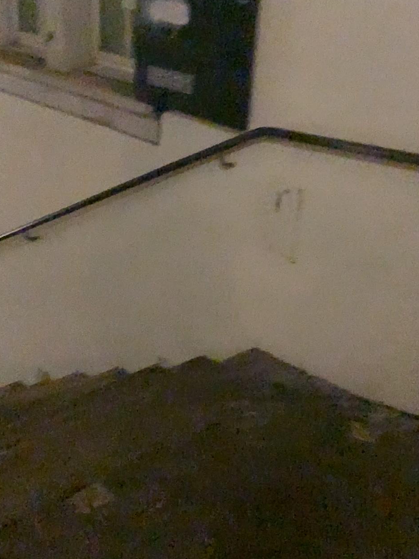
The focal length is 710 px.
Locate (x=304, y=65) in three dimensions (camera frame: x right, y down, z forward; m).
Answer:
(0.32, -0.72, 2.34)

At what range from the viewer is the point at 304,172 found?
2472 millimetres

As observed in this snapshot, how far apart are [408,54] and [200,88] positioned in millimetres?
866

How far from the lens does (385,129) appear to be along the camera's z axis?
2.20m

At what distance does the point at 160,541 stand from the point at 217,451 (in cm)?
41

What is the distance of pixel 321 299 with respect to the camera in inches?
100

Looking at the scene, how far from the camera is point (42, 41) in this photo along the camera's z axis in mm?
3712

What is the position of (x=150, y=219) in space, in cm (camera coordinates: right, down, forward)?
(-26, -27, 318)

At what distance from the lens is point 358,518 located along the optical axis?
6.34ft

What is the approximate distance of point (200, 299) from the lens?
3.05 meters

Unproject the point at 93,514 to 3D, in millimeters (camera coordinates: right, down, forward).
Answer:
(-307, 620, 1937)

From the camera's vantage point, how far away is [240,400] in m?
2.48

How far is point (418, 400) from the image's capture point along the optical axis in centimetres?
235

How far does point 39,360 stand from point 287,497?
2.50 m

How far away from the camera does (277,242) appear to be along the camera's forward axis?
104 inches

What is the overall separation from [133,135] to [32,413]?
1.26 metres

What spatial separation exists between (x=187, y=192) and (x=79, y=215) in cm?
83
